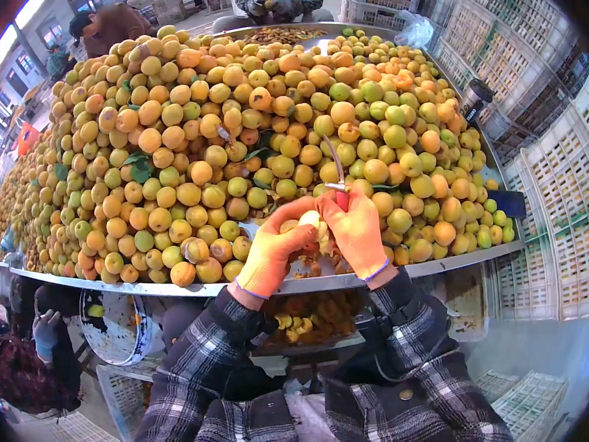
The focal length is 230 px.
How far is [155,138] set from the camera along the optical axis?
0.353 m

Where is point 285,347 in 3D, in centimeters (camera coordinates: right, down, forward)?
(-2.3, 33.8, 53.9)

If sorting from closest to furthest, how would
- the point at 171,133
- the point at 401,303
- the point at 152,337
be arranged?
the point at 401,303, the point at 171,133, the point at 152,337

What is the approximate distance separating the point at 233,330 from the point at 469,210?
53.9 cm

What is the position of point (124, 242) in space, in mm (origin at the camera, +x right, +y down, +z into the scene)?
(-359, 44, 377)

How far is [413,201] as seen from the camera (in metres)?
0.405

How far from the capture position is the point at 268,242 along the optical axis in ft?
1.016

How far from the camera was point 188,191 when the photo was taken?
40.9 centimetres

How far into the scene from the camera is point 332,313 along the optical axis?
0.552 m

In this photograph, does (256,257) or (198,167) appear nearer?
(256,257)

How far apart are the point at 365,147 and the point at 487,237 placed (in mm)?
385

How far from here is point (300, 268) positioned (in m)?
0.452

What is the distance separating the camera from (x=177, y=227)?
39.2 centimetres

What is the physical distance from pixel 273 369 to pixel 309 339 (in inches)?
10.90

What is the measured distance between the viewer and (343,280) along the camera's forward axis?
15.51 inches

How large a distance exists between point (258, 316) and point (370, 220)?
0.219 m

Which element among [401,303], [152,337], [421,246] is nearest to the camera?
[401,303]

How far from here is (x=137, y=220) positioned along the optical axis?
361 mm

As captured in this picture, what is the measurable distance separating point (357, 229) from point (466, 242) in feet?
1.122

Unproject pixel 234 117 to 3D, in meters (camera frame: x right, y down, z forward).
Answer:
(-0.118, -0.205, 0.402)

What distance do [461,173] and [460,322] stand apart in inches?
24.81

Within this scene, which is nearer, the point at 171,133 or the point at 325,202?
the point at 325,202
